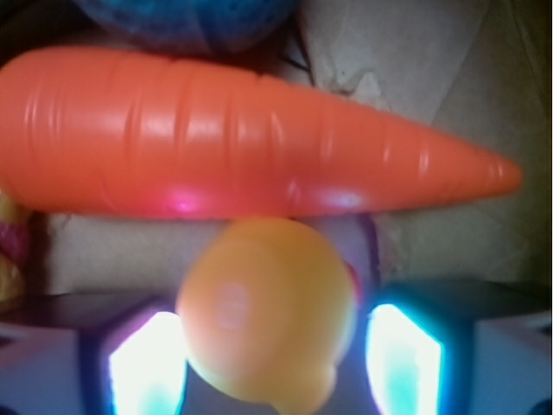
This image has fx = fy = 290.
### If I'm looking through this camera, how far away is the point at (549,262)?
6.7 cm.

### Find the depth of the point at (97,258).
About 6.7 cm from the camera.

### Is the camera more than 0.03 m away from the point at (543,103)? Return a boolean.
True

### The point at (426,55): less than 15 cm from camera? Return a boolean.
True

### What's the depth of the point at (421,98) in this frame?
Approximately 6.5 cm.

